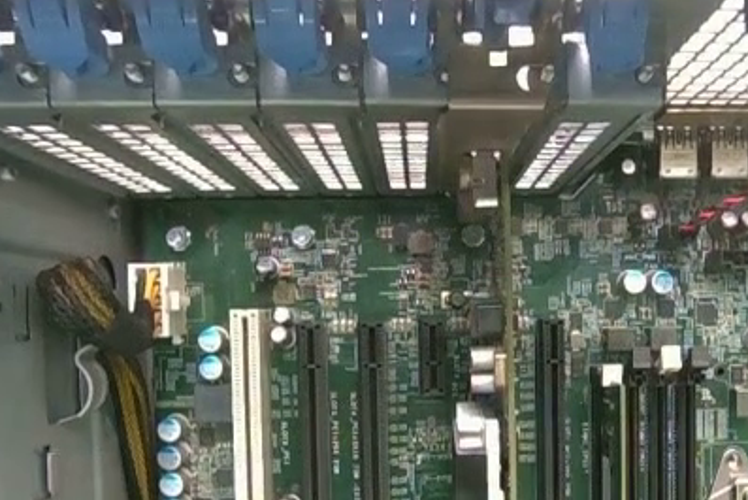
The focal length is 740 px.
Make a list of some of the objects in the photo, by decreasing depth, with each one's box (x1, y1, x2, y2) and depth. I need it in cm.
1. blue silver capacitor: [650, 270, 676, 296]; 25.9 cm
2. blue silver capacitor: [158, 472, 188, 498]; 24.6 cm
3. blue silver capacitor: [156, 413, 190, 443]; 24.5 cm
4. blue silver capacitor: [196, 325, 230, 355]; 24.5 cm
5. blue silver capacitor: [198, 355, 228, 383]; 24.5 cm

